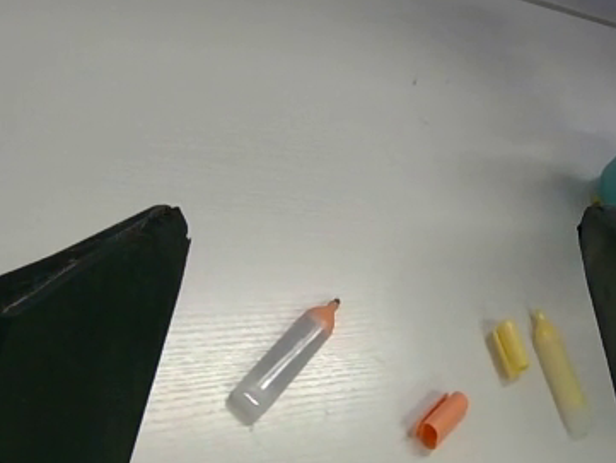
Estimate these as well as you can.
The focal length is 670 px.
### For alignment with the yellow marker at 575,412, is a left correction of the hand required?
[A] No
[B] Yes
A

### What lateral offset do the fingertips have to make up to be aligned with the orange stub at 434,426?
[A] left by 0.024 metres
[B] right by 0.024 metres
B

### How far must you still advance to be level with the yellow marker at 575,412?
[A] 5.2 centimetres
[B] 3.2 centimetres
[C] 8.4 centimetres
C

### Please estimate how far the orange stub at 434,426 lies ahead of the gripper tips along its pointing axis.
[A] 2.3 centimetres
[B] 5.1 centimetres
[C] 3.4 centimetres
B

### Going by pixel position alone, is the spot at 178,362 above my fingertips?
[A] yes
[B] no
B

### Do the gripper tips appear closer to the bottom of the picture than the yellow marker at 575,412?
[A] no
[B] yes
A

